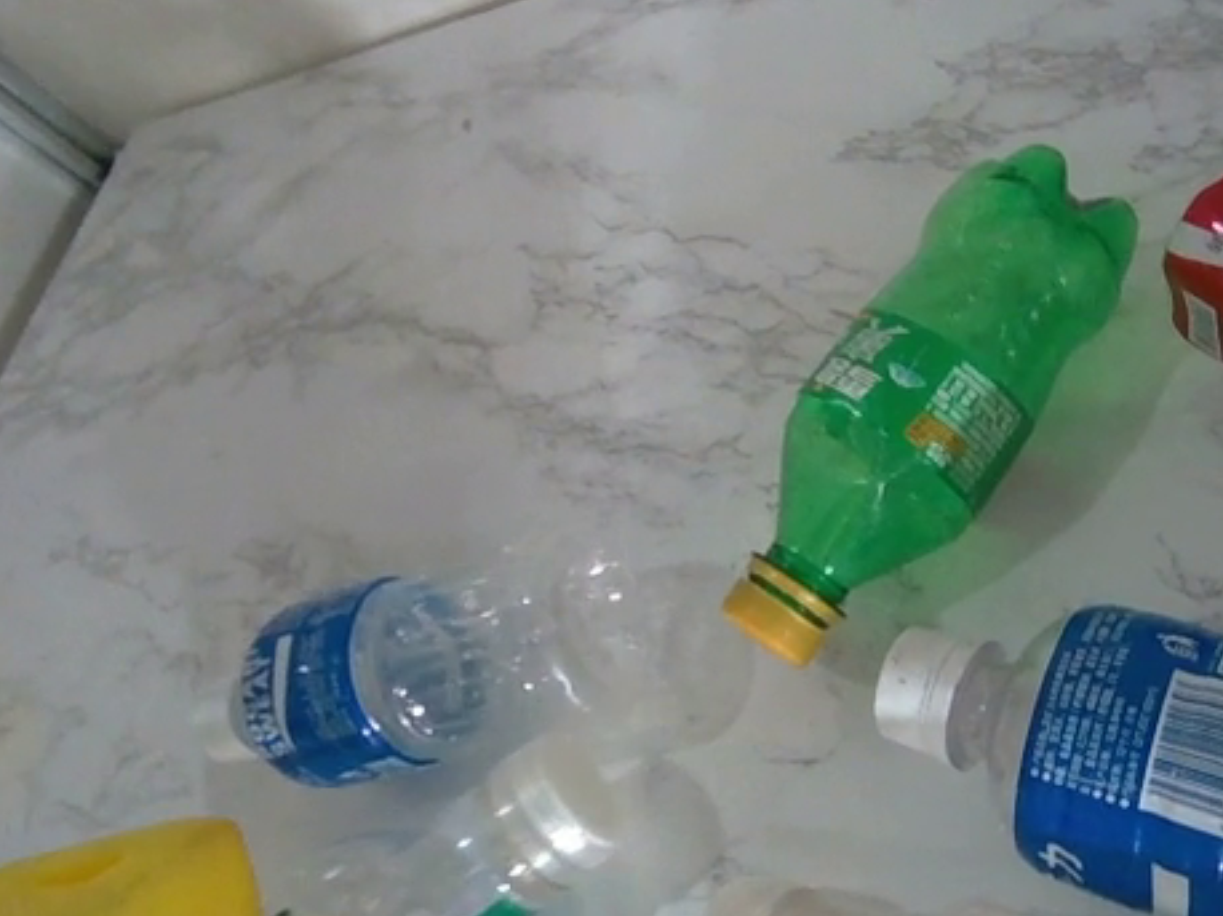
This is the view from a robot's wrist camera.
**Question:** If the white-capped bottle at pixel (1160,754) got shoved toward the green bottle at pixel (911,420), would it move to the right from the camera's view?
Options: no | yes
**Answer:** no

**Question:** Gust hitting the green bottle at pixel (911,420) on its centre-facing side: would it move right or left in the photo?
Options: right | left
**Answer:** right

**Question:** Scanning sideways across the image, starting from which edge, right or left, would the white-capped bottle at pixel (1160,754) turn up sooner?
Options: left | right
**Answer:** right

